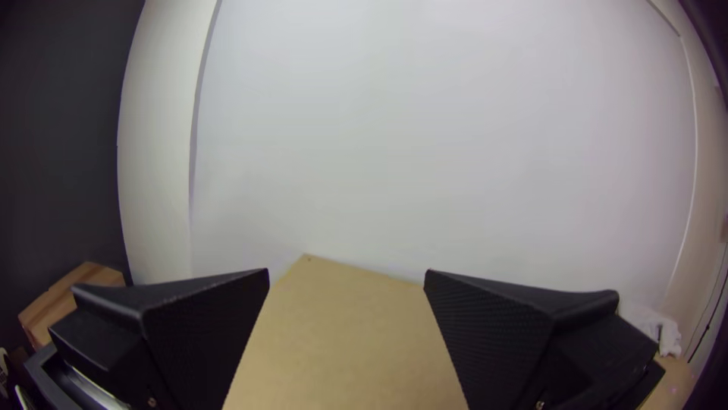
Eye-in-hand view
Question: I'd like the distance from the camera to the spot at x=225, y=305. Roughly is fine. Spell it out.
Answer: seven centimetres

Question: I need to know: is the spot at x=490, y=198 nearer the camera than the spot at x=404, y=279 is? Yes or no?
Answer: yes

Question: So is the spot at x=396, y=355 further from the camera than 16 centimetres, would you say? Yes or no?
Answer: yes

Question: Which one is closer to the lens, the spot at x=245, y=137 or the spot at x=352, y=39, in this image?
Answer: the spot at x=352, y=39

